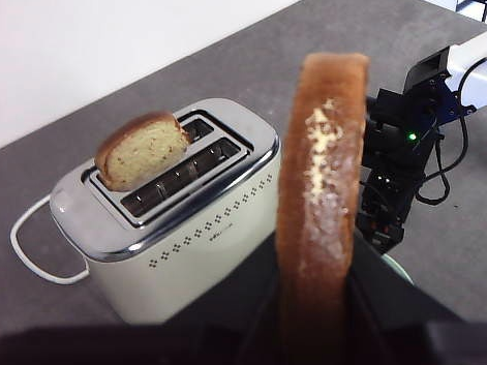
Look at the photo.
the bread at pixel column 150, row 144_width ... 6 centimeters
the bread at pixel column 150, row 144 z-depth ... 53 centimeters
